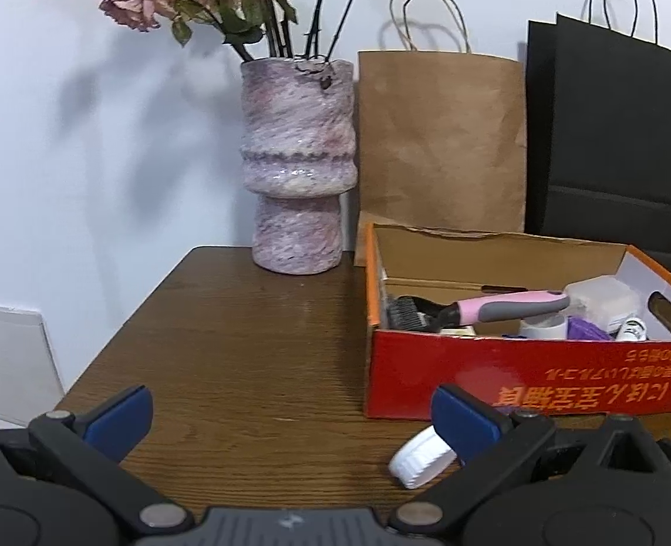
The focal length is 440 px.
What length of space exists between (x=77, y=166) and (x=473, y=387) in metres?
0.63

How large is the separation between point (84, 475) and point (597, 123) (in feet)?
1.80

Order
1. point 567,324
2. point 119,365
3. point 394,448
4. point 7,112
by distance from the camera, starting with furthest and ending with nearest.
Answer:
point 7,112 → point 567,324 → point 119,365 → point 394,448

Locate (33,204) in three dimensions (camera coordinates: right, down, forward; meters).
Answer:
(-0.509, -0.120, 0.609)

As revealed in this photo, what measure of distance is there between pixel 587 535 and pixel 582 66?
51.5cm

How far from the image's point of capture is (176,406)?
0.29 m

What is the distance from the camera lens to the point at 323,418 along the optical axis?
29.0 cm

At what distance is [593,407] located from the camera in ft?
0.90

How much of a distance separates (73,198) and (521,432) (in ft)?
2.32

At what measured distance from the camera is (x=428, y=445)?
0.22m

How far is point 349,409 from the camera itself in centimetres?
30.0

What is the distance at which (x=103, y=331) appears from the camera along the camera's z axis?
0.70 meters

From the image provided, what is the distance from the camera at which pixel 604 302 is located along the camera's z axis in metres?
0.37

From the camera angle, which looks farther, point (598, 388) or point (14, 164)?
point (14, 164)

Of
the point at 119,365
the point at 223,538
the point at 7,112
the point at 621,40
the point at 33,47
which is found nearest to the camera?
the point at 223,538

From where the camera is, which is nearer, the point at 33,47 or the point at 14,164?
the point at 33,47

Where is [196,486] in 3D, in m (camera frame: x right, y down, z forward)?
(-0.079, 0.125, 0.224)

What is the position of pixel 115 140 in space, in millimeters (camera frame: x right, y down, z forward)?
(-320, -199, 567)

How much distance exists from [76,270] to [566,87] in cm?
77.1

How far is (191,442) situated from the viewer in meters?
0.26

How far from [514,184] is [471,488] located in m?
0.49

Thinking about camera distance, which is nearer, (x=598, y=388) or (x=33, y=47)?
(x=598, y=388)

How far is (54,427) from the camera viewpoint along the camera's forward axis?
0.08 m
